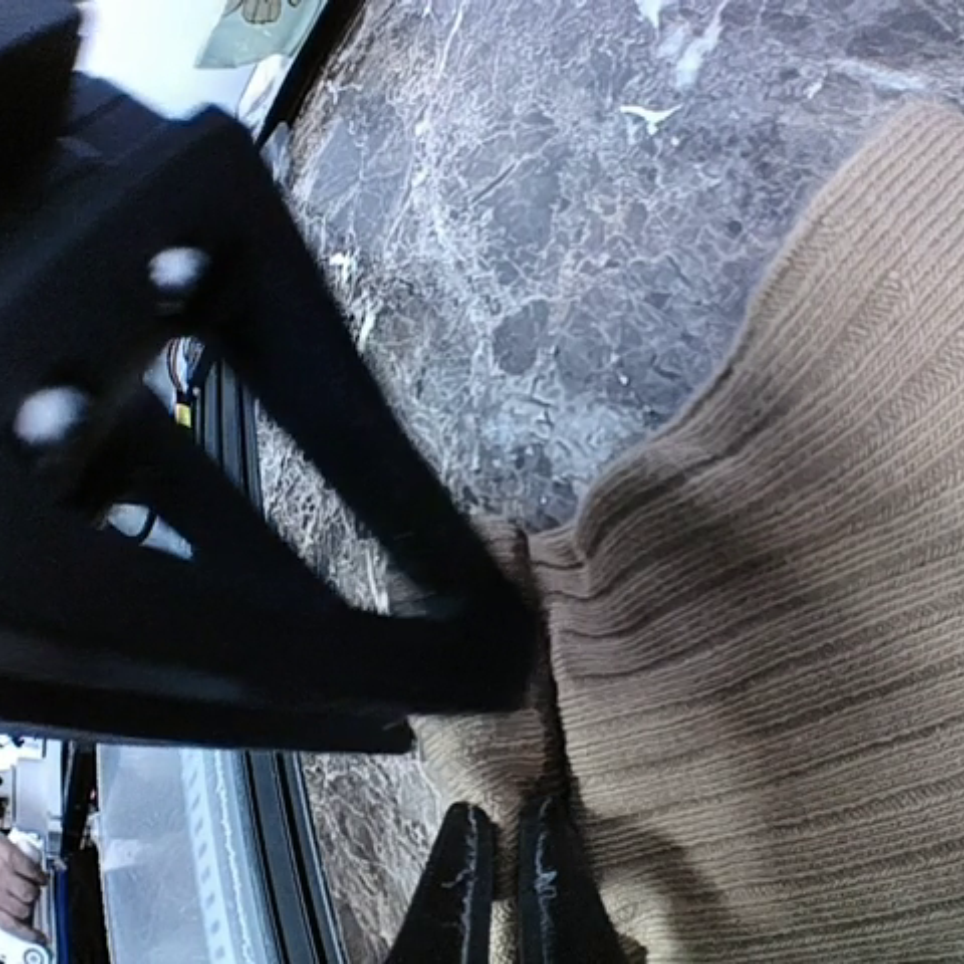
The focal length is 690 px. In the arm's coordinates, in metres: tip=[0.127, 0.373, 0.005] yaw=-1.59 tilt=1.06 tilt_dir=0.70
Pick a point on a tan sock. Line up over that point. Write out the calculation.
Tan sock: at (884, 501)
Going straight down, the gripper lands at: (506, 832)
Gap right in the picture ≈ 0.056 m
Gap up in the picture ≈ 0.041 m
Picture right, in the arm's axes = (cos(yaw), sin(yaw)) = (cos(-1.59), sin(-1.59)) = (-0.019, -1.000)
Picture up, in the arm's axes = (-sin(yaw), cos(yaw)) = (1.000, -0.019)
Move = gap right × picture right + gap up × picture up = 0.056 × (-0.019, -1.000) + 0.041 × (1.000, -0.019) = (0.040, -0.057) m
Goal = tip + move = (0.127, 0.373) + (0.040, -0.057) = (0.167, 0.316) m
Length of the move = √(0.040² + (-0.057)²) = 0.070 m
Lined up to begin with (within 0.02 m)? 0.070 ≥ 0.02, so no
